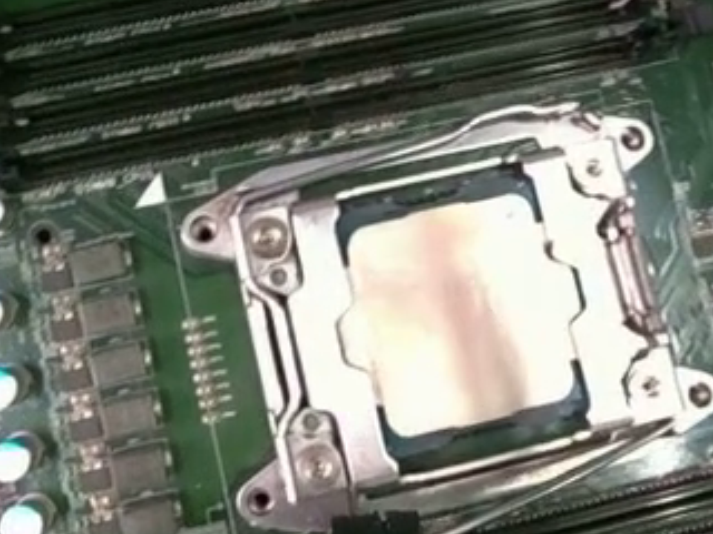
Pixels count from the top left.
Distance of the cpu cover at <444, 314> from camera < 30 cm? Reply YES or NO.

YES

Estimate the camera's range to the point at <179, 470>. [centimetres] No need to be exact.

18 cm

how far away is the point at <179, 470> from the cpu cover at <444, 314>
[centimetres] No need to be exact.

6 cm

